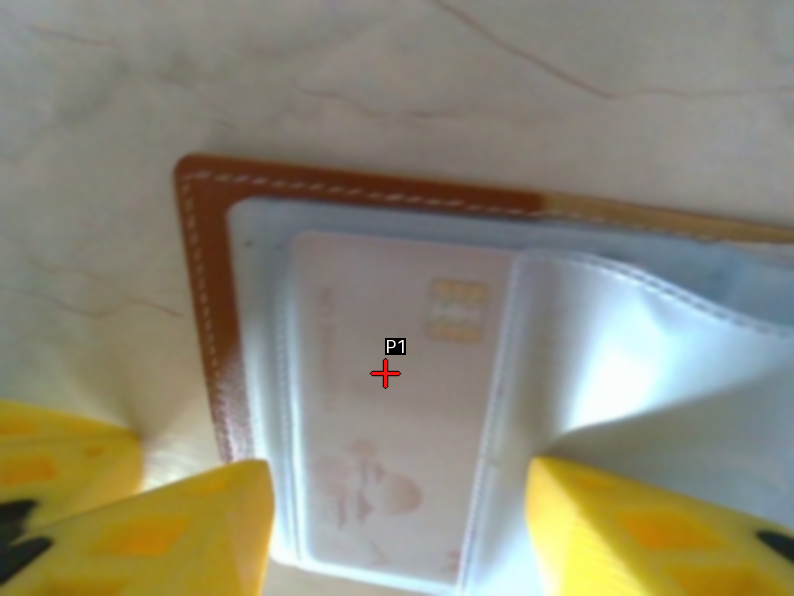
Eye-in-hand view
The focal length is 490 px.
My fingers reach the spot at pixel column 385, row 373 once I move 0 cm left, 2 cm up and 1 cm forward.
